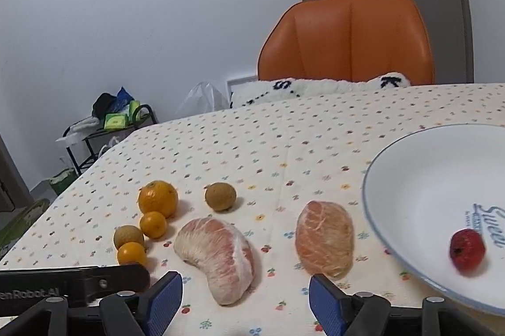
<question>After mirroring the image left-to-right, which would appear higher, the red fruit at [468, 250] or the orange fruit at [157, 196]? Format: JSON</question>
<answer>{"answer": "the orange fruit"}</answer>
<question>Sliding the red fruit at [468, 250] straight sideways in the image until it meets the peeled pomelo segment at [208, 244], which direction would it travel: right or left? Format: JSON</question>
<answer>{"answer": "left"}</answer>
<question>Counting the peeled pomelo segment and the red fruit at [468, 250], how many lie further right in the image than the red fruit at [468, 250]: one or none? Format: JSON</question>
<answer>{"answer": "none"}</answer>
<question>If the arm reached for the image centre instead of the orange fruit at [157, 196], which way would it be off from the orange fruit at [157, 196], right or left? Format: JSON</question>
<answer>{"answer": "right"}</answer>
